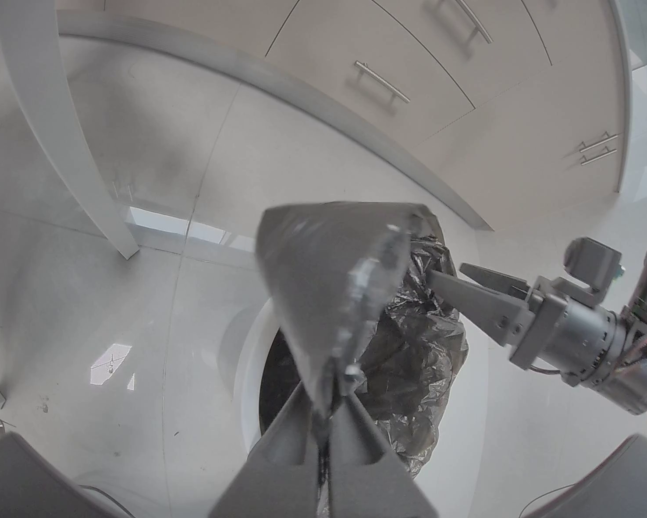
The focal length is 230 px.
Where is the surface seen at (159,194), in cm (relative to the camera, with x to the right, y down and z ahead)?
(-27.4, -10.7, 32.0)

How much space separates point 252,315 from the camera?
370mm

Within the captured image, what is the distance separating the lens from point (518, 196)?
715 millimetres

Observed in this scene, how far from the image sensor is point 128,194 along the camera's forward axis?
289 mm

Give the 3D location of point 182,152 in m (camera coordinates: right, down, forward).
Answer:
(-0.262, -0.198, 0.356)

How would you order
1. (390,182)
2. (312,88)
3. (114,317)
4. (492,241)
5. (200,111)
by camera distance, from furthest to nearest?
(492,241), (390,182), (312,88), (200,111), (114,317)

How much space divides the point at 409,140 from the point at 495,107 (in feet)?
0.803

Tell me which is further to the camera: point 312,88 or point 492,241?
point 492,241

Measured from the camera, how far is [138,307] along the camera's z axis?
26.7 cm

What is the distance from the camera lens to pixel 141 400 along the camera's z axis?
0.760 ft

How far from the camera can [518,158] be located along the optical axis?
54.0 centimetres

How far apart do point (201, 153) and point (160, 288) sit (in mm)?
262

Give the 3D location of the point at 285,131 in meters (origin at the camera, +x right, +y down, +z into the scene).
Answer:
(-0.092, -0.314, 0.508)

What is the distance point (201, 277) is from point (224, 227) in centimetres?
9.6

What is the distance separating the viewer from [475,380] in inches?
30.87

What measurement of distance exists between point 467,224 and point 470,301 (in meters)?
1.182

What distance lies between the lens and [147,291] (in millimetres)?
280

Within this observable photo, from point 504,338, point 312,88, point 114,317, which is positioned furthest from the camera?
point 312,88

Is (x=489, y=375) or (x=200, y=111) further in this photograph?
(x=489, y=375)

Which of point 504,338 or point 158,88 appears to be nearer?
point 504,338

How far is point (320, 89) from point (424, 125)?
27.9 centimetres

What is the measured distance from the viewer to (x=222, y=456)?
269mm

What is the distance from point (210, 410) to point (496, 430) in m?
1.220
